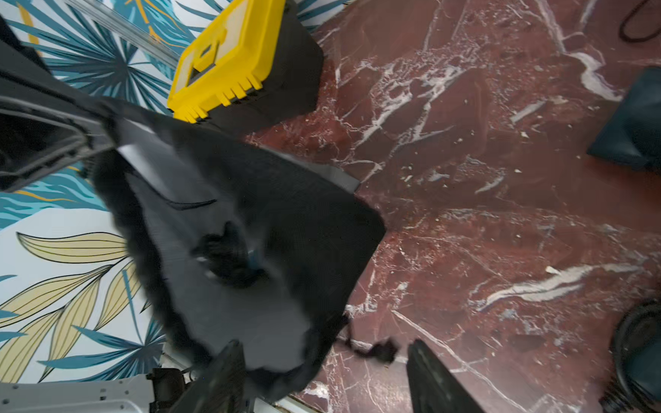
The distance from the camera to the surface at (x=198, y=408) is 0.063 metres.
The distance from the camera to the surface at (x=124, y=306) is 0.630 metres.
The distance from the camera to the surface at (x=152, y=93) is 0.723 metres.
The distance from the camera to the surface at (x=164, y=375) is 0.399 metres.
The distance from the camera to the surface at (x=453, y=11) is 0.388 metres.
The distance from the camera to the surface at (x=136, y=46) is 0.697 metres.
